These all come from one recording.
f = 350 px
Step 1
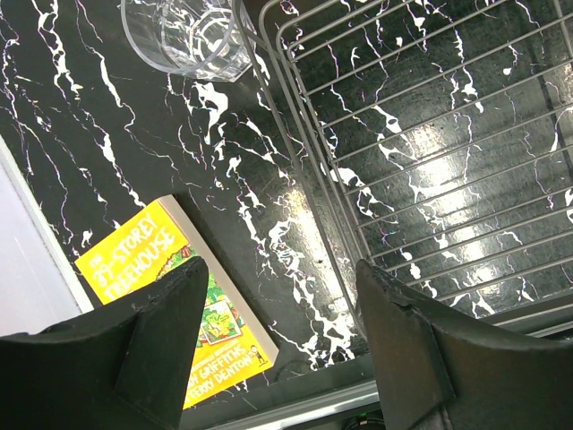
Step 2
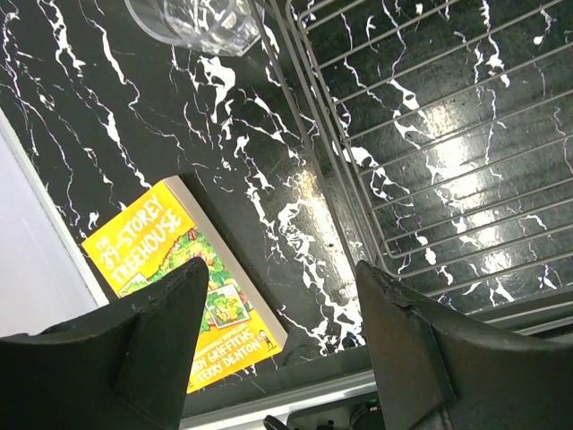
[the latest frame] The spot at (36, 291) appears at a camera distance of 396 mm.
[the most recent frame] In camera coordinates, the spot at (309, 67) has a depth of 295 mm.
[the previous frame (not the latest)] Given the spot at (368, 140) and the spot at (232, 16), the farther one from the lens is the spot at (368, 140).
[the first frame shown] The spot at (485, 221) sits 307 mm from the camera.
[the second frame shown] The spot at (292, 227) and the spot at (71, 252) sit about 284 mm from each other.
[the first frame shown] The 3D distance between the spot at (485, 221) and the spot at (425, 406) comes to 274 mm.
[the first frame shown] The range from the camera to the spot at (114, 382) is 68 mm.
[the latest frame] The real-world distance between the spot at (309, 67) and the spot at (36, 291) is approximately 386 mm.
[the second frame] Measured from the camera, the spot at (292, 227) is 333 mm away.
